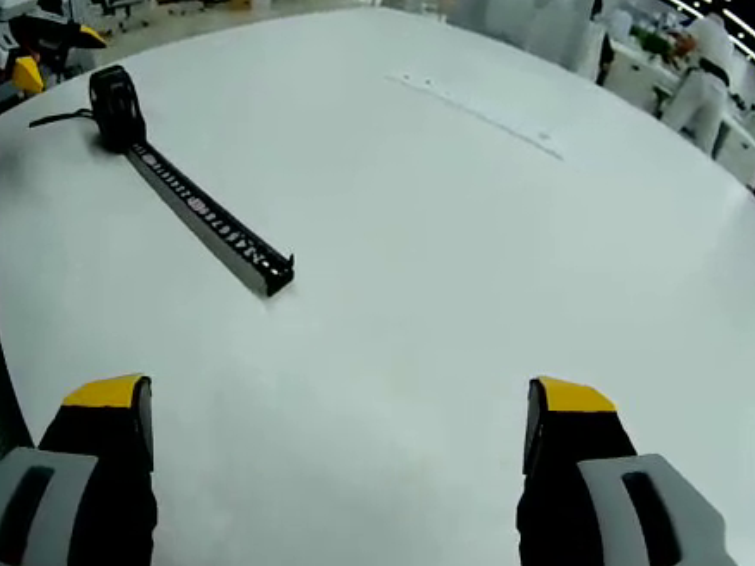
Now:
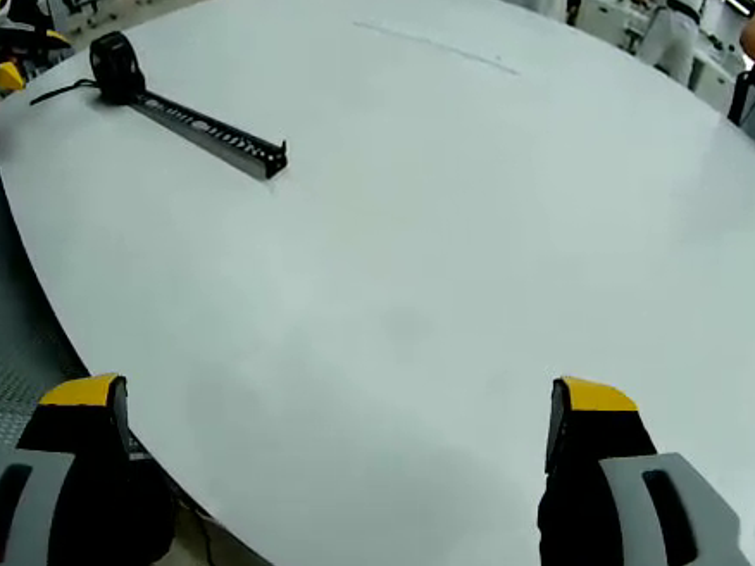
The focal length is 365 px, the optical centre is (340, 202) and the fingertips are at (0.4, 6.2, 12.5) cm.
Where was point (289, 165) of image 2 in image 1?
[295, 279]
